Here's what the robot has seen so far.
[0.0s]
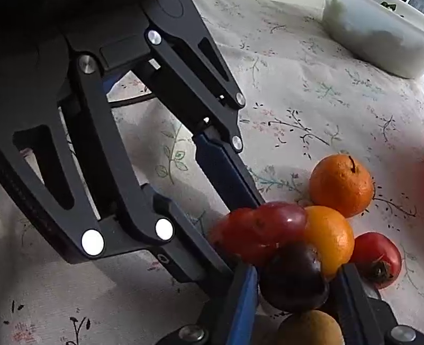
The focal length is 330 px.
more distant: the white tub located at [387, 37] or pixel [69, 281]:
The white tub located at [387, 37]
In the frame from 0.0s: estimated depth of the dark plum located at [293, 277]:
11.5 cm
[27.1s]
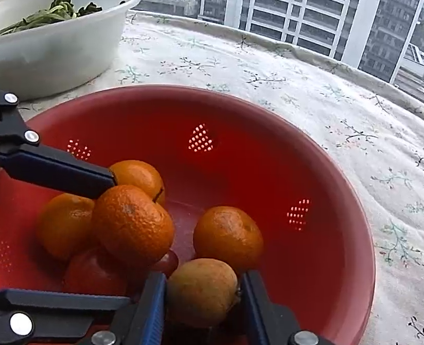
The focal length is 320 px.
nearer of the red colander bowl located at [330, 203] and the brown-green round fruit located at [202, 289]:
The brown-green round fruit
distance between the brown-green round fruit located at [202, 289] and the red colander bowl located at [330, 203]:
8.5 cm
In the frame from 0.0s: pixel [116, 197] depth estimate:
9.4 cm
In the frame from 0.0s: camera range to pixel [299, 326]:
11.7 cm
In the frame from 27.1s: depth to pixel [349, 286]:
11.9 cm
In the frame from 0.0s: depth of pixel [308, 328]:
11.5 cm
